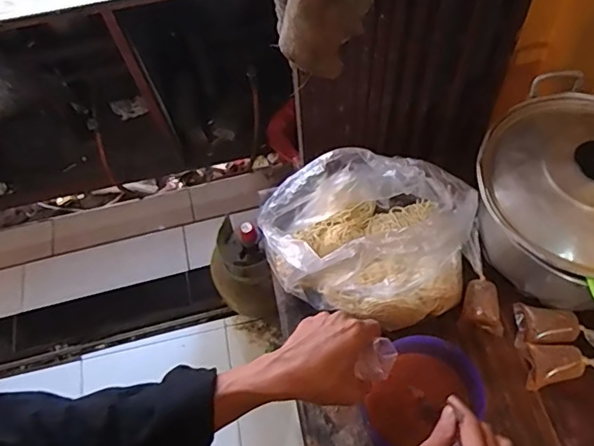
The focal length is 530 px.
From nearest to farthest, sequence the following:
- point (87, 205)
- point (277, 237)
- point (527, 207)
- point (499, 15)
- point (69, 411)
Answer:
point (69, 411) → point (527, 207) → point (277, 237) → point (499, 15) → point (87, 205)

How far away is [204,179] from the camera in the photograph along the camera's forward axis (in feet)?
7.101

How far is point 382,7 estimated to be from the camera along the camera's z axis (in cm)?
71.2

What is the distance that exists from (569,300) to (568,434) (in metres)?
0.155

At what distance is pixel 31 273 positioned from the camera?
1694 mm

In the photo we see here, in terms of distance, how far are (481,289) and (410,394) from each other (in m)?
0.171

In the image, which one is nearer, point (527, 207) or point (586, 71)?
point (527, 207)

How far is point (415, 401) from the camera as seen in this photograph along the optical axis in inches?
22.48

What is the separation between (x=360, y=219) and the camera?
2.431 feet

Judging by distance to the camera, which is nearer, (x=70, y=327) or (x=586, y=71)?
(x=586, y=71)

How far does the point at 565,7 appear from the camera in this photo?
800mm

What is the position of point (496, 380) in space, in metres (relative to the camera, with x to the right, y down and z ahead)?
(0.244, 0.192, 0.633)

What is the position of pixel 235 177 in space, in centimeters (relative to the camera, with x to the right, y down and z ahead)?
(-23.3, -17.1, 202.6)

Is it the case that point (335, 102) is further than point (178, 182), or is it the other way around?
point (178, 182)

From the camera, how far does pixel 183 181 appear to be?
2183 mm

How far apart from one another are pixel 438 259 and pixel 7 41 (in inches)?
69.07

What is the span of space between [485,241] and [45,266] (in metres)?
1.447

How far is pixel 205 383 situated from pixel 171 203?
160.5cm

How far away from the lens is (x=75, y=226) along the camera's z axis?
1930 millimetres

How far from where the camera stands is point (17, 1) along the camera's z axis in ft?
4.434

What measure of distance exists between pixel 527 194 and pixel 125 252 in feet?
4.542

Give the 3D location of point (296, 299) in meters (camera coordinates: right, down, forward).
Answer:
(0.000, 0.100, 0.695)

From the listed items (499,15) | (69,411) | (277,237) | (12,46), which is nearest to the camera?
(69,411)
